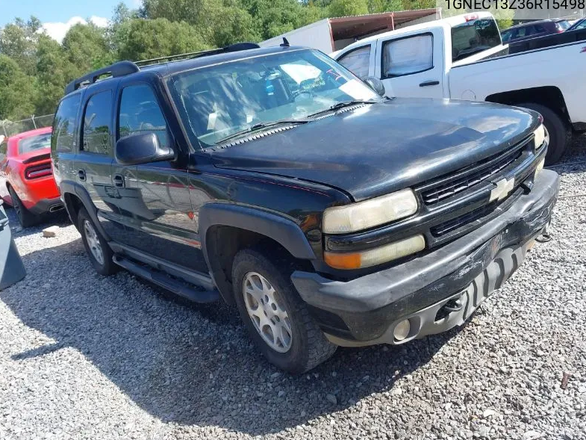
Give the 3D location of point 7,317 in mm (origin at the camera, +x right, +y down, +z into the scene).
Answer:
(-2825, 959, 5017)

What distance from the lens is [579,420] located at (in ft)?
8.01

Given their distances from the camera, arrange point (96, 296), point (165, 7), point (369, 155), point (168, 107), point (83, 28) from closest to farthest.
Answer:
point (369, 155) < point (168, 107) < point (96, 296) < point (165, 7) < point (83, 28)

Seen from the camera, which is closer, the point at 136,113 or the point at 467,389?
the point at 467,389

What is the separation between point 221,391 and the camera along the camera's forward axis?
316 cm

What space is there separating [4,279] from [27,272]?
1.73 feet

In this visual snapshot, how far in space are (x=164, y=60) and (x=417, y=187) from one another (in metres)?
3.47

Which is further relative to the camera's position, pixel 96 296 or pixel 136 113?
pixel 96 296

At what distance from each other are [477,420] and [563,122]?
4568 millimetres

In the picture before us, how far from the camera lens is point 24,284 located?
5.90 m

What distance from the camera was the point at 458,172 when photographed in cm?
259

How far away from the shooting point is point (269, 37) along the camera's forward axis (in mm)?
44096

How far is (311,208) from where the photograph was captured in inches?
96.0

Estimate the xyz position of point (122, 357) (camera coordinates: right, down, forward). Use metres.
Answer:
(-1.28, 1.03, 3.81)

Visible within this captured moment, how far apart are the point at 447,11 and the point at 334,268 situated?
37119mm

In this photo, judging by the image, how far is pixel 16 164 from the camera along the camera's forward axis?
8.09 meters

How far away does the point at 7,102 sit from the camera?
160 feet

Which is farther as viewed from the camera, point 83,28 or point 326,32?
point 83,28

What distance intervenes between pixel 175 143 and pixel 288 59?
125cm

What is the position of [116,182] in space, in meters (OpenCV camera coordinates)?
(-1.48, -0.31, 4.27)

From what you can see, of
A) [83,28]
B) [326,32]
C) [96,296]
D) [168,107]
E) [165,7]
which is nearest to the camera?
[168,107]

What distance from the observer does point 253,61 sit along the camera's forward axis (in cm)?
382

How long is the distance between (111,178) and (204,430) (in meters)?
2.38
